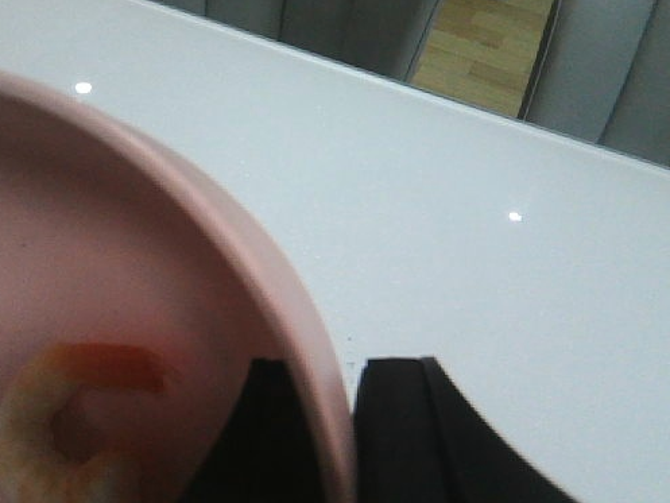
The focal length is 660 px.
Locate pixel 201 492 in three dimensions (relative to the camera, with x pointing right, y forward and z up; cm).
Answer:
(-1.6, 8.3, -2.9)

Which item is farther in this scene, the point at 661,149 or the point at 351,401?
the point at 661,149

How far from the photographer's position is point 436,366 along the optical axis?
0.110 m

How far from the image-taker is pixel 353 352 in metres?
0.335

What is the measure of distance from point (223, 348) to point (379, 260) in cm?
24.7

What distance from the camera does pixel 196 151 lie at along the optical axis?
0.430m

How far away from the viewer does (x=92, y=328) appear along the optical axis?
0.501ft

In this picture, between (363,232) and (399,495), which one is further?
(363,232)

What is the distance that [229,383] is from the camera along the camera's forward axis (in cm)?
14.4

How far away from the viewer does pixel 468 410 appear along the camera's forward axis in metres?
0.097

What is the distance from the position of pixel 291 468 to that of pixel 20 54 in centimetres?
48.0

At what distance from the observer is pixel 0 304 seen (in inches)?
5.97

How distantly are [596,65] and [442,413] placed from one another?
807mm

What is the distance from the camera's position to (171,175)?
11.1 cm

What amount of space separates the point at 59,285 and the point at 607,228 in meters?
0.375

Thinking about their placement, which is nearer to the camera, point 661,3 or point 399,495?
point 399,495

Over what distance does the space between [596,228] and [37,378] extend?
37.1cm

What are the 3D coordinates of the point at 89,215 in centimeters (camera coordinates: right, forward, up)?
(-5.2, 14.1, 0.8)

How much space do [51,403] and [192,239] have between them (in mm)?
57

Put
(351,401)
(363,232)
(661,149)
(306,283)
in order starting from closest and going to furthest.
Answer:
(351,401)
(306,283)
(363,232)
(661,149)

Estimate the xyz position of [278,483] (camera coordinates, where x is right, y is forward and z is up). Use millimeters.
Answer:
(-7, 86, -29)

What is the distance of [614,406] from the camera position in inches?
13.26

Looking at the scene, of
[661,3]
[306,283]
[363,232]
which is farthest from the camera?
[661,3]
